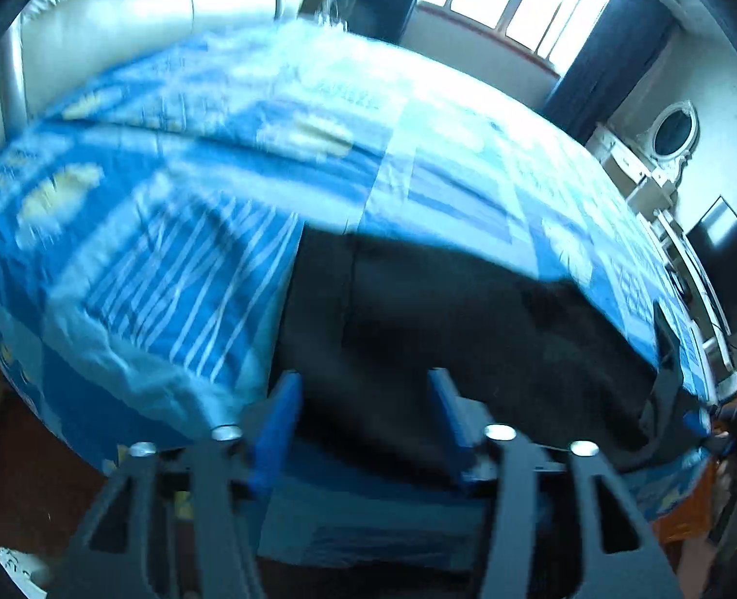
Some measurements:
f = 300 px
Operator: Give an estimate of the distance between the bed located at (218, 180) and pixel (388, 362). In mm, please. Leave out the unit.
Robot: 235
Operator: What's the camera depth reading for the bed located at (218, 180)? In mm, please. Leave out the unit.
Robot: 254
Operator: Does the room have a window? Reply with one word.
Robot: Yes
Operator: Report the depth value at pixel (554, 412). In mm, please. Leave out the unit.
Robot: 210
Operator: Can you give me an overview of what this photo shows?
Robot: A bed with a blue patterned cover fills most of the view, with dark clothing lying across it. Behind it are a bright window with dark curtains and a pale dresser with an oval mirror. Parts of the gripper can be seen along the bottom edge.
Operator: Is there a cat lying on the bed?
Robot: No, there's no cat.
